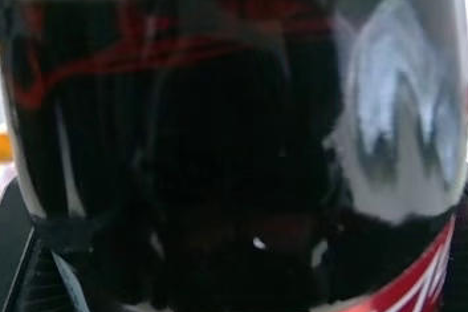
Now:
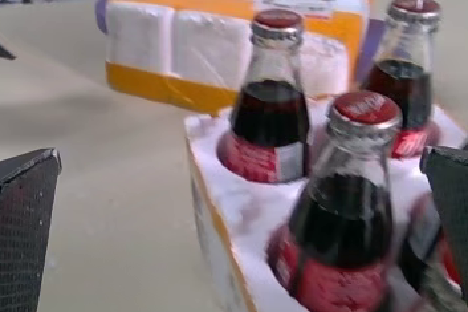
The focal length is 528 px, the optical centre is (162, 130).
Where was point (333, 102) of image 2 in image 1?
moved
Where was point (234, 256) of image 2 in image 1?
out of view
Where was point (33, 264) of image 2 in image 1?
on the gripper
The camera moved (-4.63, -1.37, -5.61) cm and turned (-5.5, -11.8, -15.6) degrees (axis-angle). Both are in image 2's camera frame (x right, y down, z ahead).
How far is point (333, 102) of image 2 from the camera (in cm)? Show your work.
Same point in image 1: it moved, so can't triangulate
Depth ~ 21.1 cm
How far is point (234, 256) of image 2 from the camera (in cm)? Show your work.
Same point in image 1: out of view, so can't triangulate
Depth ~ 25.5 cm
